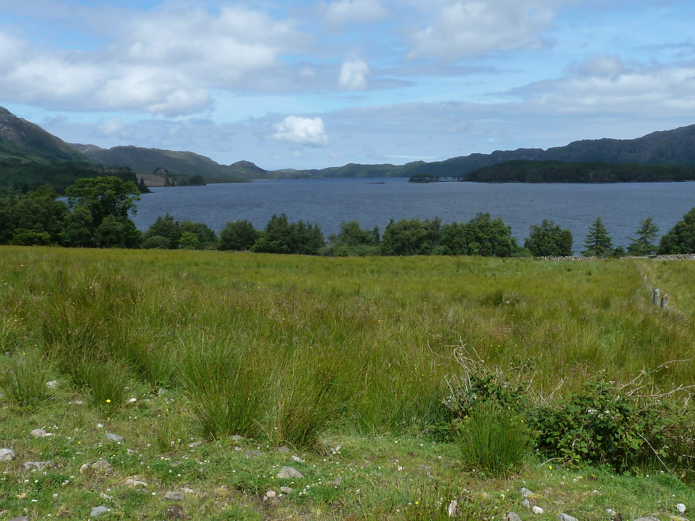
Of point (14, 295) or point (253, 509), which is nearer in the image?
point (253, 509)

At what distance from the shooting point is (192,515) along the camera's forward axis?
10.6 feet

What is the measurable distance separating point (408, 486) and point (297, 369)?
1966mm

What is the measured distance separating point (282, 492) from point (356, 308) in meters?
6.09

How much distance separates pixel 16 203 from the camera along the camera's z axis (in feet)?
249

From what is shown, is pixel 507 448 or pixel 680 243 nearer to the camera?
pixel 507 448

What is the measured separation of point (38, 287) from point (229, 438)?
6.71 meters

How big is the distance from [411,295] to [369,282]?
11.4ft

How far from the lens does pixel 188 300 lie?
882 cm

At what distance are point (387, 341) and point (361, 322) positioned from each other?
1.44 m

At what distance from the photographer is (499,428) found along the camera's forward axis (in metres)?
4.32

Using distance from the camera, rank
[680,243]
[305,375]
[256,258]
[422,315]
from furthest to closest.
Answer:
1. [680,243]
2. [256,258]
3. [422,315]
4. [305,375]

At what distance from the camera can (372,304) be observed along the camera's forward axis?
10.6m

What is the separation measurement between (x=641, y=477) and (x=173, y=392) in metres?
4.30

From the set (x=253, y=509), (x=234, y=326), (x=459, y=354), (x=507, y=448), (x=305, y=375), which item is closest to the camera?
(x=253, y=509)

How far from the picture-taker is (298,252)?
78549 mm

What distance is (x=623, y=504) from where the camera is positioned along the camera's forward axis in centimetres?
371

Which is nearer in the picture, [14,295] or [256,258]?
[14,295]

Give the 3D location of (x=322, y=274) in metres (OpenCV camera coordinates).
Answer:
(-0.97, 0.50, 20.03)

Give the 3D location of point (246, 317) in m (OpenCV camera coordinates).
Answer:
(-1.59, 0.89, 8.23)

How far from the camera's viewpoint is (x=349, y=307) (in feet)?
32.1

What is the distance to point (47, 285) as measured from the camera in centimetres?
933

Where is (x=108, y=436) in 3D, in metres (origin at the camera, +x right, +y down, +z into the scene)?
(-1.90, 1.39, 4.23)
